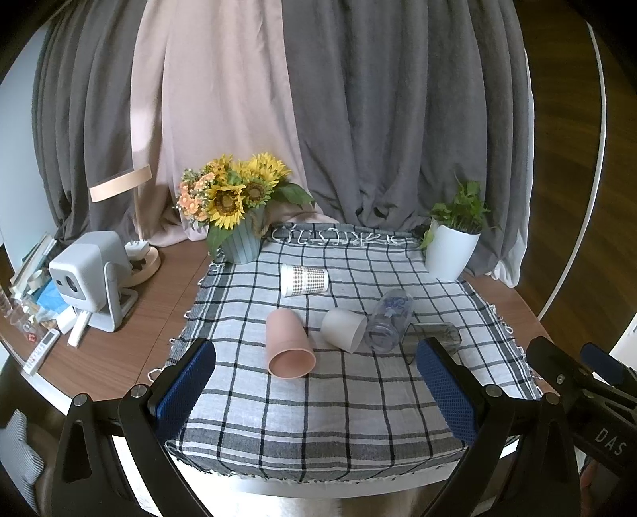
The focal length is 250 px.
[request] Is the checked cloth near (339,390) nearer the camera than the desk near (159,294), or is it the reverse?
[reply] The nearer one is the checked cloth.
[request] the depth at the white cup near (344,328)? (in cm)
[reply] It's about 38.2 cm away.
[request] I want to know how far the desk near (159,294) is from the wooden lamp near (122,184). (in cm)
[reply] My estimate is 27.6 cm.
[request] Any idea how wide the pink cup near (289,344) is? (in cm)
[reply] Roughly 6.9 cm.
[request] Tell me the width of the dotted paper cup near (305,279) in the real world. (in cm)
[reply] About 5.9 cm, judging by the image.
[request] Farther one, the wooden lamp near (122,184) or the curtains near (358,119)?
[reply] The curtains is deeper.
